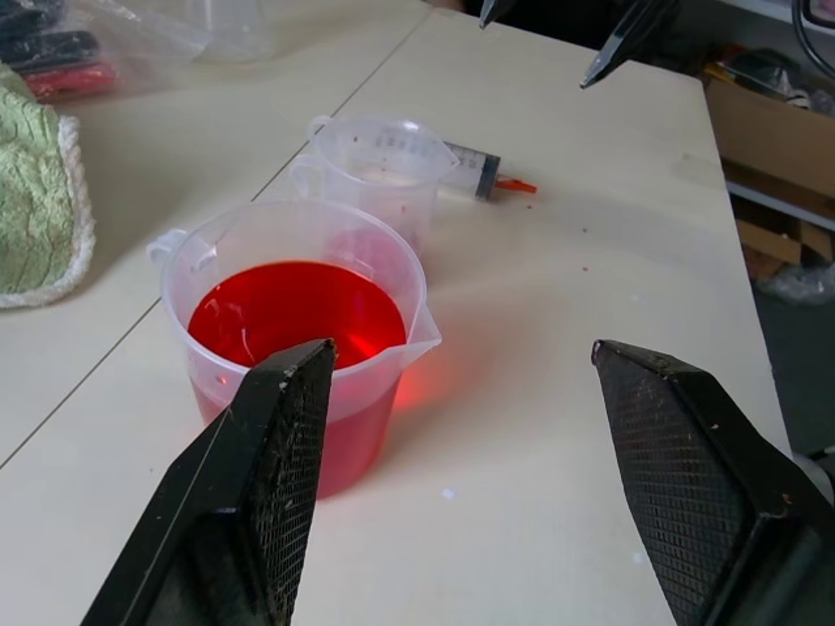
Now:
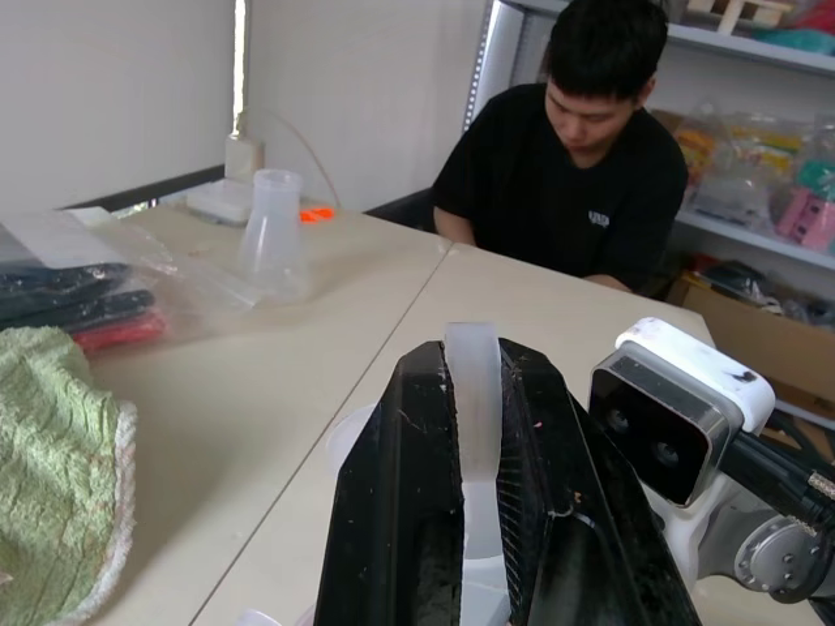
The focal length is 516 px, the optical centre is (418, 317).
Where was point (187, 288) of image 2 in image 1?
[132, 34]
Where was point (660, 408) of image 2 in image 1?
moved
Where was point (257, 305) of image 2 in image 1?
[215, 62]
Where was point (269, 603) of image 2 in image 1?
hidden
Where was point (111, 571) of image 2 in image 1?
[80, 260]
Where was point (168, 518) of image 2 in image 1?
[132, 230]
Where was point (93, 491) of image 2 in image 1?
[47, 188]
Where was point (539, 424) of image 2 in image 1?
on the gripper
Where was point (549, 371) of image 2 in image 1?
on the gripper
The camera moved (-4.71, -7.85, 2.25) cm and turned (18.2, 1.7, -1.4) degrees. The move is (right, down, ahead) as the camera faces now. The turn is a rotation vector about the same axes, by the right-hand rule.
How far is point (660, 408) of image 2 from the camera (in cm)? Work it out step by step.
Match in image 1: it moved, so can't triangulate
Depth: about 14.7 cm
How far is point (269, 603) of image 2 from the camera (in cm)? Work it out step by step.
Match in image 1: hidden, so can't triangulate
Depth: about 28.3 cm
